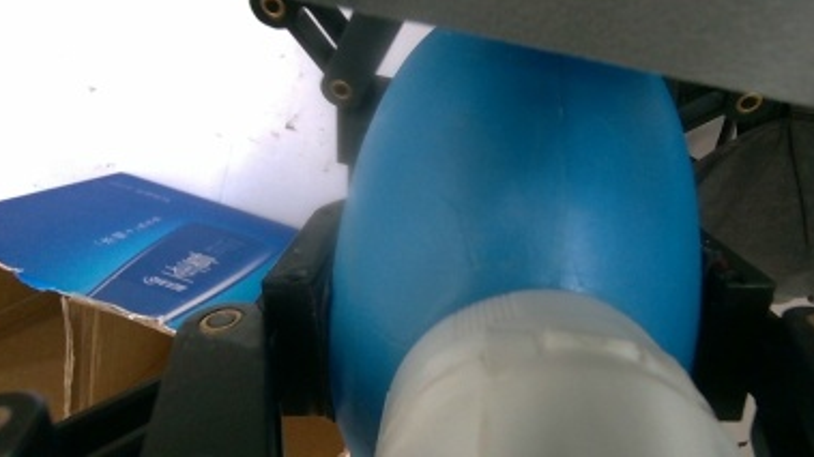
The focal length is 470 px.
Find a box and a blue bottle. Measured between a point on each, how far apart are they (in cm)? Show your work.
Box: pixel (121, 252), depth ≈ 26.9 cm
Blue bottle: pixel (522, 192), depth ≈ 7.0 cm
Gap in the image plane ≈ 20.2 cm
Depth gap = 26.9 - 7.0 = 19.9 cm
Total distance = sqrt(gap in the image plane^2 + depth gap^2) = sqrt(20.2^2 + 19.9^2) = 28.4 cm
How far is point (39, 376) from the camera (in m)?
0.286
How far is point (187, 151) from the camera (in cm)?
36.8
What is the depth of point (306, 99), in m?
0.355
